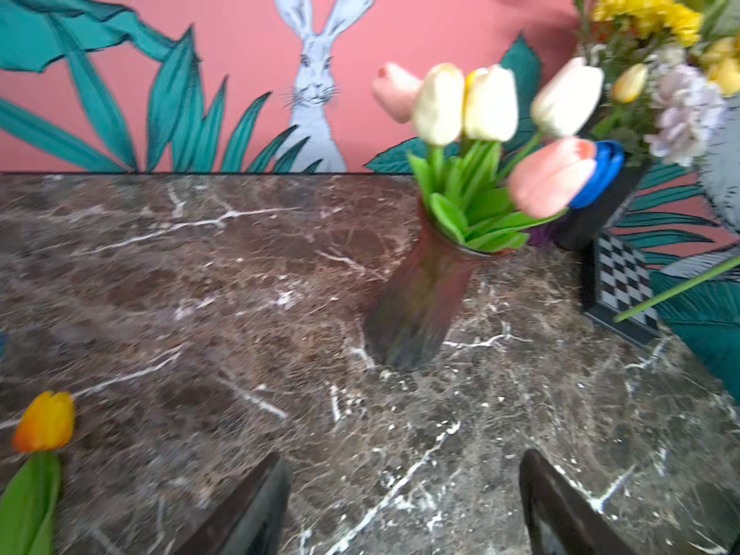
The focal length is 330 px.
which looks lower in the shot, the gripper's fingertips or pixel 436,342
the gripper's fingertips
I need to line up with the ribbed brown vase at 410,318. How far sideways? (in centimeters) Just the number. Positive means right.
1.0
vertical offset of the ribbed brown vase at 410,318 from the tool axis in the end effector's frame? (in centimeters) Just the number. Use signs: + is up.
-10.1
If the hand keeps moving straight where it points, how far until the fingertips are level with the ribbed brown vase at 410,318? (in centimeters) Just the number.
23.1
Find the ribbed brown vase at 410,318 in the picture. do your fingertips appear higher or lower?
lower
